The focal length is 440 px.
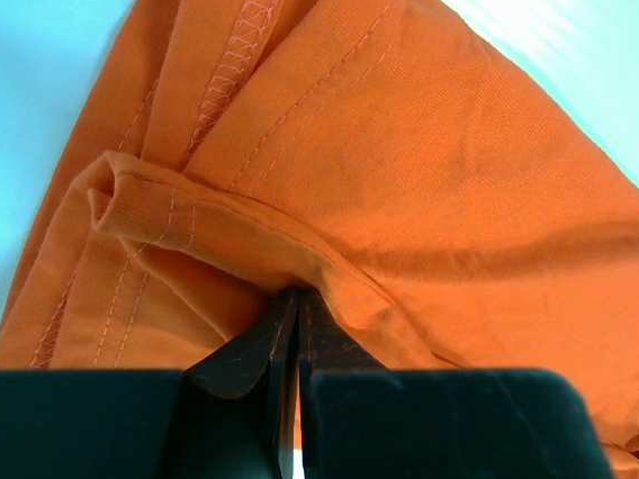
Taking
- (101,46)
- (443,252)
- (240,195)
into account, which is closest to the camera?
(101,46)

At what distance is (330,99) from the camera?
114mm

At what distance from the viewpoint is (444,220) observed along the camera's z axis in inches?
5.86

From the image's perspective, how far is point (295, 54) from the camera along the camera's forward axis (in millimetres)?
102

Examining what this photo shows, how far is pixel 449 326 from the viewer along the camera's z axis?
177mm

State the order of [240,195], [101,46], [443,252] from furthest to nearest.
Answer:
[443,252], [240,195], [101,46]

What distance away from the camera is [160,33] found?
10.2 cm

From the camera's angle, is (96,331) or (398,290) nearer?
(96,331)

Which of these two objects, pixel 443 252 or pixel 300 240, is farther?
pixel 443 252

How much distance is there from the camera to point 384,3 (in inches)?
3.92

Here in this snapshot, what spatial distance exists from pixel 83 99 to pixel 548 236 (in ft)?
0.519

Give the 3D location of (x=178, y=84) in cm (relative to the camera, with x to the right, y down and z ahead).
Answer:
(-3.3, -3.7, 10.4)

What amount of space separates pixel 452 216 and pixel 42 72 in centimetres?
12.3

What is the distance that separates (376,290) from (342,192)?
0.039m

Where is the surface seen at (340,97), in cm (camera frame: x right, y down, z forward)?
(0.5, -3.7, 11.5)

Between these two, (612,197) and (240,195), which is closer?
(240,195)

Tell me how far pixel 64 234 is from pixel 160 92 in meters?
0.047

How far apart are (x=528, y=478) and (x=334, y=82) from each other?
0.325ft

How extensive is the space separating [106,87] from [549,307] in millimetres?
182

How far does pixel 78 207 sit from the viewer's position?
11.4 centimetres

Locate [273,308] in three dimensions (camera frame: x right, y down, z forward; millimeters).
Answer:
(-12, 19, 119)

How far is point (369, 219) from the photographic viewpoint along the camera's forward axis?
141mm

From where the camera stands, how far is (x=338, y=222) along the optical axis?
0.138 m
